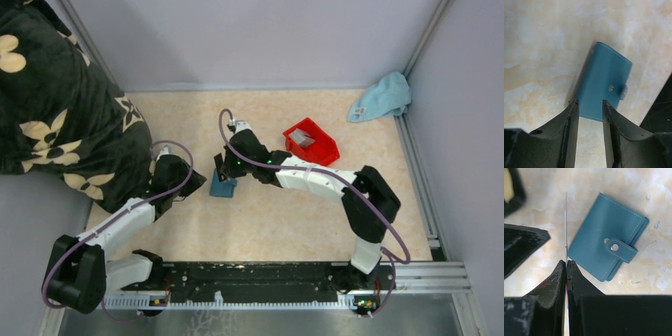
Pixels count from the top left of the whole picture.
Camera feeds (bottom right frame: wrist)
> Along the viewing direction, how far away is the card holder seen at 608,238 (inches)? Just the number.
9.4
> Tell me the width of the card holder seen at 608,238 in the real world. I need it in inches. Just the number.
3.4
